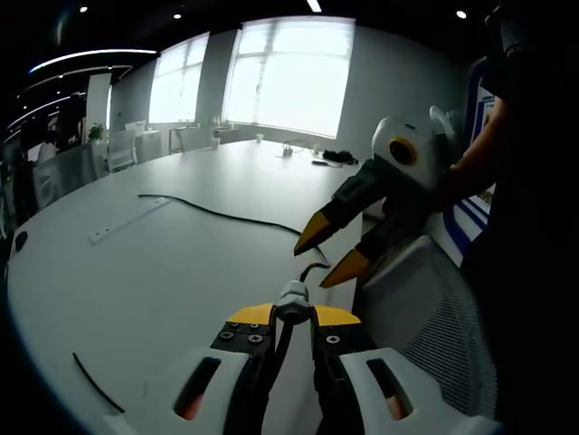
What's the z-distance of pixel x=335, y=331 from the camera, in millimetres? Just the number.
78
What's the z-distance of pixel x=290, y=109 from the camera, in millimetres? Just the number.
2319
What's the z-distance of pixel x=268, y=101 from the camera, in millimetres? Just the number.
2378
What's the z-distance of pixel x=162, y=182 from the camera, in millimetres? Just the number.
648
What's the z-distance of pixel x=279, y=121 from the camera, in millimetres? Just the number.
2463
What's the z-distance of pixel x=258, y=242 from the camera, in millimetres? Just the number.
432
